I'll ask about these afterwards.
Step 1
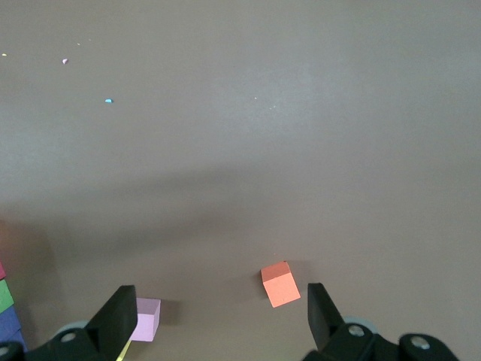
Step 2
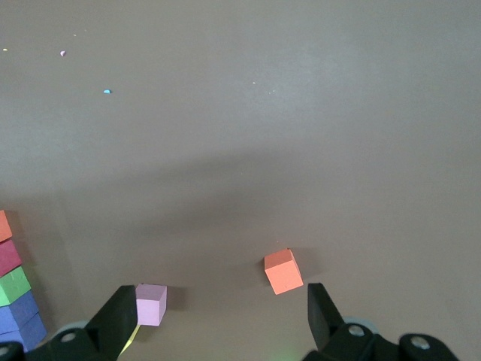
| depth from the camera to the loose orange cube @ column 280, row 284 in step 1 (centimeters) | 58 |
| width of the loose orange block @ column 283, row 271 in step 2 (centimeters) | 6 |
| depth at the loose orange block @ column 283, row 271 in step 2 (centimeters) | 58 |
